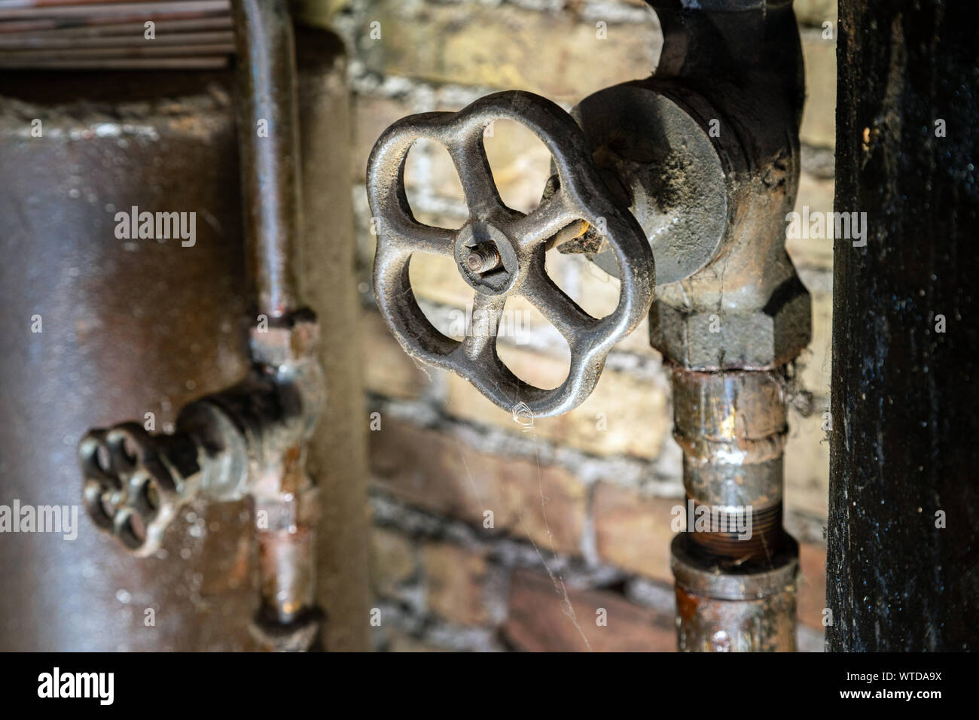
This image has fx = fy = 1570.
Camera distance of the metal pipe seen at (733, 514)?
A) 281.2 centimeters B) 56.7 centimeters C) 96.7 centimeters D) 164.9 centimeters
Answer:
B
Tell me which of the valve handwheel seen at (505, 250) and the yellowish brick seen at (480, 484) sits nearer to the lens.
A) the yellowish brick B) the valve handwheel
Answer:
B
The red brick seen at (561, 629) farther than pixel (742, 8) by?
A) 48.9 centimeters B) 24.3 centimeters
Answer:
B
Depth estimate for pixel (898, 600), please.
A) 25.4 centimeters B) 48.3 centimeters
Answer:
B
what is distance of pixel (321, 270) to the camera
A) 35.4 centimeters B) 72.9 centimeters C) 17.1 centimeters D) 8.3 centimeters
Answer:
B
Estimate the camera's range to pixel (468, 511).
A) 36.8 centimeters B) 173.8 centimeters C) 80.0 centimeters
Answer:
C
